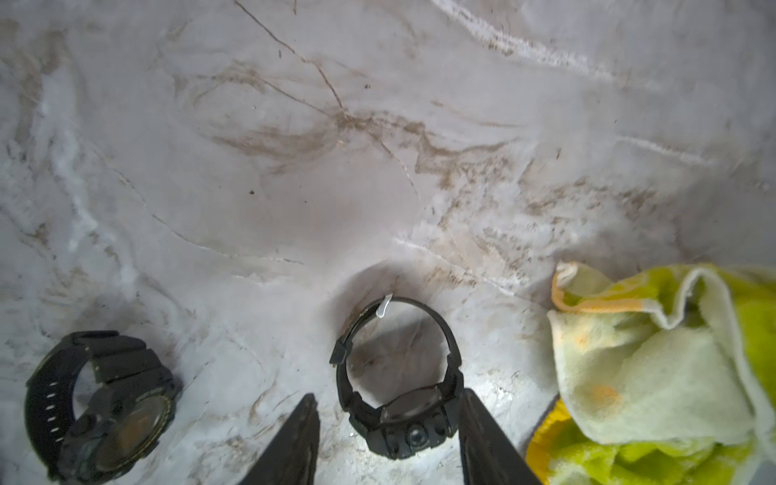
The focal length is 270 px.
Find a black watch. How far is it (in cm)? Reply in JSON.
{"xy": [410, 425], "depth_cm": 13.4}
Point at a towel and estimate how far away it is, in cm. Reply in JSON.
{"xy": [664, 340], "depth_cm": 13.9}
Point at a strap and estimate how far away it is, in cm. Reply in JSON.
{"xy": [119, 356], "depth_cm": 15.3}
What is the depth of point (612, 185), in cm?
17.9
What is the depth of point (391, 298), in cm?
17.8
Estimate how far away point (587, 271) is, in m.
0.174
